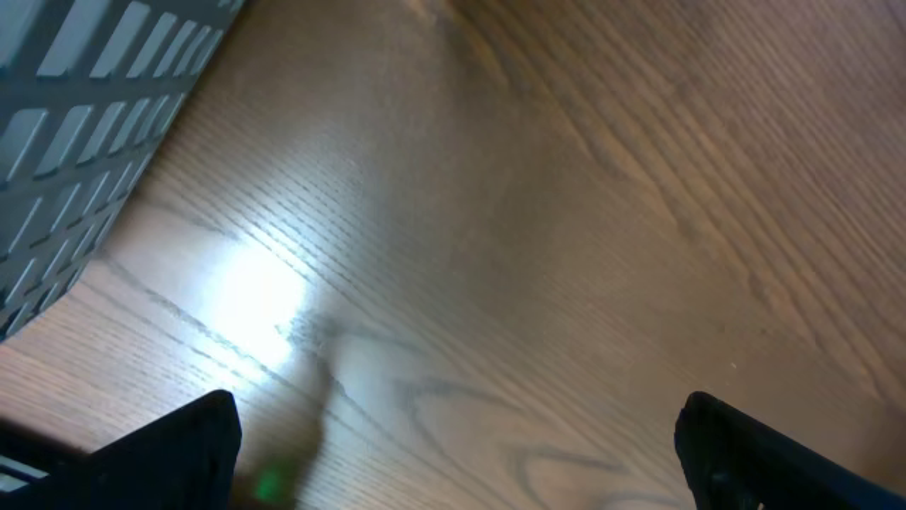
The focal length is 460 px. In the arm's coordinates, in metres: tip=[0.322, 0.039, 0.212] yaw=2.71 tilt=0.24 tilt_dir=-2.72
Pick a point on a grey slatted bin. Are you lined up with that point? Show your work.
Grey slatted bin: pixel (102, 57)
Going straight down, the gripper lands at: (402, 215)
Gap right in the image ≈ -0.102 m
Gap up in the image ≈ 0.078 m
Image right, in the arm's axes = (cos(yaw), sin(yaw)) = (cos(2.71), sin(2.71)) = (-0.908, 0.418)
Image up, in the arm's axes = (-sin(yaw), cos(yaw)) = (-0.418, -0.908)
Move = gap right · image right + gap up · image up = -0.102 · (-0.908, 0.418) + 0.078 · (-0.418, -0.908) = (0.060, -0.113) m
New position = tip + move = (0.322, 0.039) + (0.060, -0.113) = (0.382, -0.074) m
Distance to move = √(0.060² + (-0.113)²) = 0.128 m
Lined up (within 0.02 m)? 0.128 ≥ 0.02, so no
